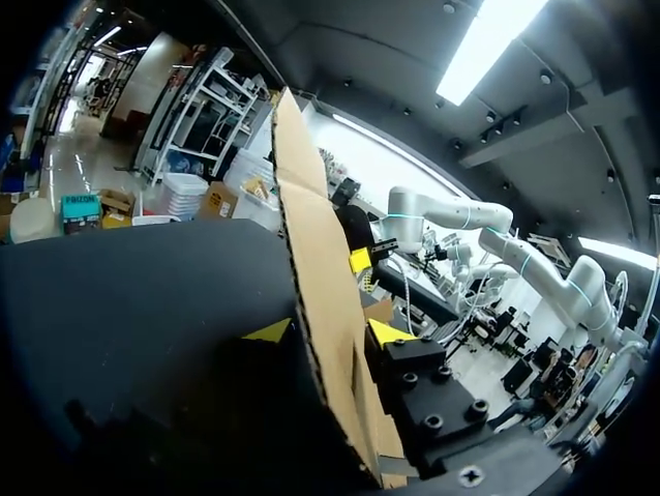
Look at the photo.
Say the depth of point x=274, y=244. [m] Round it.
about 0.68 m
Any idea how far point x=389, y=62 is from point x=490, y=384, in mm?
about 5384 mm
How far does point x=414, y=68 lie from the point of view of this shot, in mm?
about 2303 mm
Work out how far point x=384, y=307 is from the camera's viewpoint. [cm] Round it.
about 28 cm
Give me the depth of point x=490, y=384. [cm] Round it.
about 220 cm
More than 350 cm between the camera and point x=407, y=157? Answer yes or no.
yes
